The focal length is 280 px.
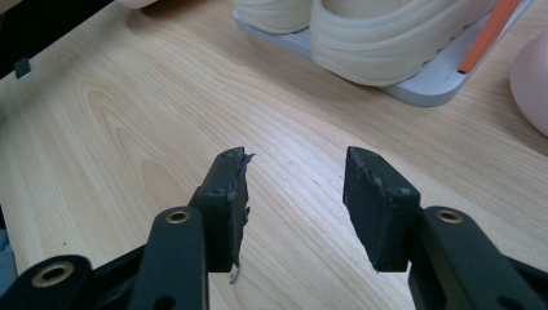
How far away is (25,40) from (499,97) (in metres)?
0.598

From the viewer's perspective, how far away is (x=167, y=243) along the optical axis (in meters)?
0.062

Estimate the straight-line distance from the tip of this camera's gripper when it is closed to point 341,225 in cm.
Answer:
8.0

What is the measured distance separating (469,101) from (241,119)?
0.172 m

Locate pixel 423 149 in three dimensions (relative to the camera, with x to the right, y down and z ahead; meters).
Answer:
(0.100, -0.004, 0.186)

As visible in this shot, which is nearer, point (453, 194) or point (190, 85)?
point (453, 194)

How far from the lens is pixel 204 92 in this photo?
271 millimetres

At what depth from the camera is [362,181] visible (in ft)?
0.291

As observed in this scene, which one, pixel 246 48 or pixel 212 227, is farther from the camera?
pixel 246 48

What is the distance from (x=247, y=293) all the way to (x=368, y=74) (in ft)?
0.533

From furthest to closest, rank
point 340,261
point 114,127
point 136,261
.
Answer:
1. point 114,127
2. point 340,261
3. point 136,261

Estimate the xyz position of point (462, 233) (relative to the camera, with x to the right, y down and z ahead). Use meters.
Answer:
(0.043, 0.018, 0.063)

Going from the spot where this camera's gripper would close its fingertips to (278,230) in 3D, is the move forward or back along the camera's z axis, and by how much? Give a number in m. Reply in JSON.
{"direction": "forward", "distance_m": 0.071}

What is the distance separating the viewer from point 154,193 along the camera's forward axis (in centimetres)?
22.5

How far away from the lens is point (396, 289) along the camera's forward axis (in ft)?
0.493

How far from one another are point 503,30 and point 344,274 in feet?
0.687

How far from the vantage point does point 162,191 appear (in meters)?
0.224

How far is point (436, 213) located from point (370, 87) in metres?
0.171

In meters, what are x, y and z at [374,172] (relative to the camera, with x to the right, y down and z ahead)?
(0.031, 0.005, 0.084)

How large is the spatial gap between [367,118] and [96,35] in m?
0.392

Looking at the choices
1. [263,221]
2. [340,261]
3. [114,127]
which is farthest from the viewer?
[114,127]

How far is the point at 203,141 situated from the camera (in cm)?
24.0

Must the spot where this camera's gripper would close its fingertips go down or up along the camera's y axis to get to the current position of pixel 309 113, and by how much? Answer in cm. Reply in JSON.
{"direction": "up", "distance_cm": 4.2}

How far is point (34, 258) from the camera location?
0.223 m

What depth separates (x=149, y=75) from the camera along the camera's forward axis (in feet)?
1.012

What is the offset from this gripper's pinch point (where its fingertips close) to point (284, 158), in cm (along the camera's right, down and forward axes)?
(0.0, -0.6, 9.8)
